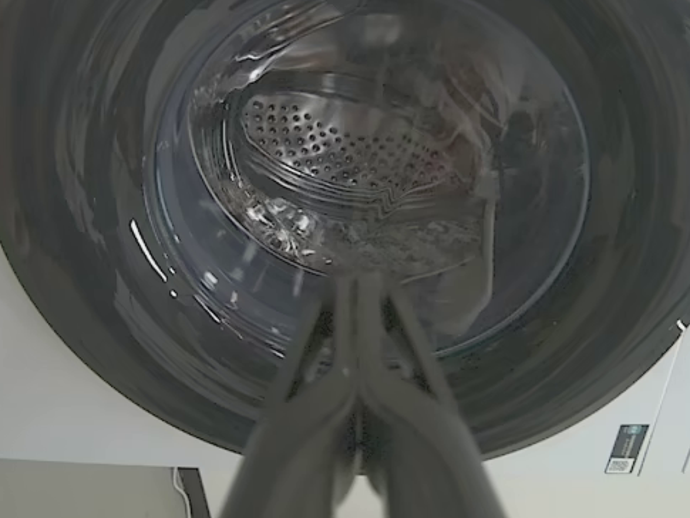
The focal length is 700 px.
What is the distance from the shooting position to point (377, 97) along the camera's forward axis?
502 mm

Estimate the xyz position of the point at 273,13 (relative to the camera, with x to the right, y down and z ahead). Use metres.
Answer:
(-0.046, -0.159, 0.447)

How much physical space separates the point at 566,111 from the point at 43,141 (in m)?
0.34

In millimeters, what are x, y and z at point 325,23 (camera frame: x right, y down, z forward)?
(-13, -157, 460)

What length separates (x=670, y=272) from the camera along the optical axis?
49.3 cm

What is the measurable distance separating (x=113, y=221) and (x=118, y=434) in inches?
10.35

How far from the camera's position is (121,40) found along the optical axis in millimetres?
427

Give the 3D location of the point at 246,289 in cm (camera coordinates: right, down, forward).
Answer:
(-8.1, 2.4, 58.6)

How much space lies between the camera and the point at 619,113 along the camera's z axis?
43.6cm

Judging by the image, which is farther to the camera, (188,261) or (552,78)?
(188,261)

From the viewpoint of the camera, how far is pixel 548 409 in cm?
55.4

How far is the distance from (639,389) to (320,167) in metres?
0.36

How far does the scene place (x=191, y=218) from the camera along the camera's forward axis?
0.54 meters

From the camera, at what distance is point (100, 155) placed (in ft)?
1.56

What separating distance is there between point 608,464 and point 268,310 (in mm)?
378

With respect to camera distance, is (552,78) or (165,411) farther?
(165,411)

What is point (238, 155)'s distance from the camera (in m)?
0.53

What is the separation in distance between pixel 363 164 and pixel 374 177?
0.045 feet

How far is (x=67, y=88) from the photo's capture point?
0.44m

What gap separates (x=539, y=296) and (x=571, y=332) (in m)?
0.04

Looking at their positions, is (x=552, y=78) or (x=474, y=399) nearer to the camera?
(x=552, y=78)
